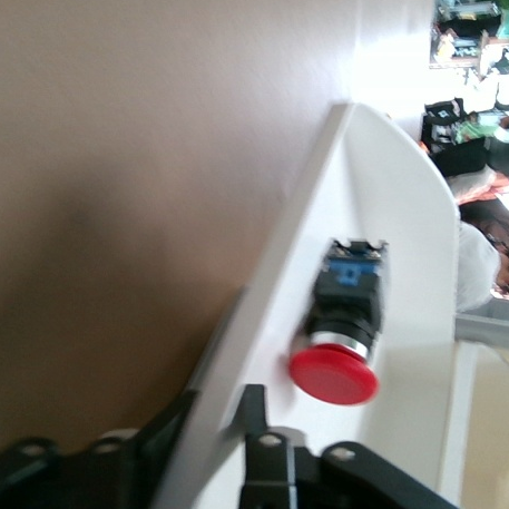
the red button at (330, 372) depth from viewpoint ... 17.9 cm.
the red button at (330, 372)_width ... 3.5 cm.
